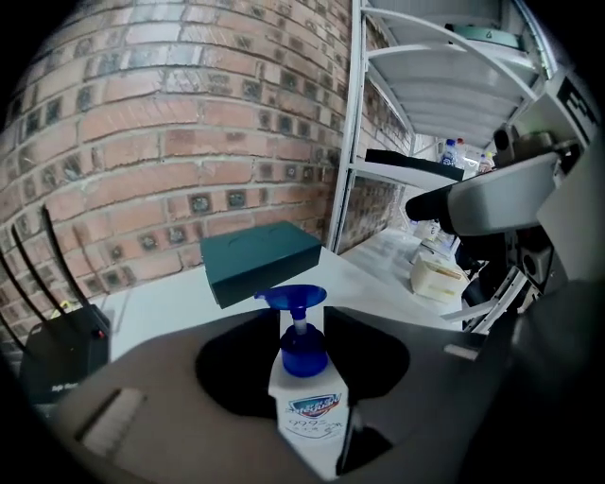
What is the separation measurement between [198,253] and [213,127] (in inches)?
10.67

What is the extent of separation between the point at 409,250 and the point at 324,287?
80.1 centimetres

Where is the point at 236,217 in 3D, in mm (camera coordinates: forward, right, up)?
(320, -155, 51)

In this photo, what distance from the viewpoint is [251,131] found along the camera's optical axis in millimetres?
256

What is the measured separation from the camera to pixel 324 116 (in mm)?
350

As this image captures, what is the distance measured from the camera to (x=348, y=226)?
27.58 inches

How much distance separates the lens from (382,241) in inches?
34.05

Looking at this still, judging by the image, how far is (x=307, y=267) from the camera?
0.333 meters

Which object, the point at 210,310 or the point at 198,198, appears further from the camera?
the point at 198,198

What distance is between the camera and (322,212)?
52.6 cm

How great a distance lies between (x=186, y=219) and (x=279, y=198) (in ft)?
0.758

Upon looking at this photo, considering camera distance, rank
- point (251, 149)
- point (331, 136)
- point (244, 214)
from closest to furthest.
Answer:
point (251, 149)
point (244, 214)
point (331, 136)

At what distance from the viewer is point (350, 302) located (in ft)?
0.853

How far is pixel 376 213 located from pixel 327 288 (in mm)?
821

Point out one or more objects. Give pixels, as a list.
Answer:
- white soap bottle [307, 409]

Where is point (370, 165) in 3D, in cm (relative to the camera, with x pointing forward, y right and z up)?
(37.8, 20.6, 22.2)

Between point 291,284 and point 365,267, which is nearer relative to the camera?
point 291,284

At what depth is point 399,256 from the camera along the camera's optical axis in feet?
2.319
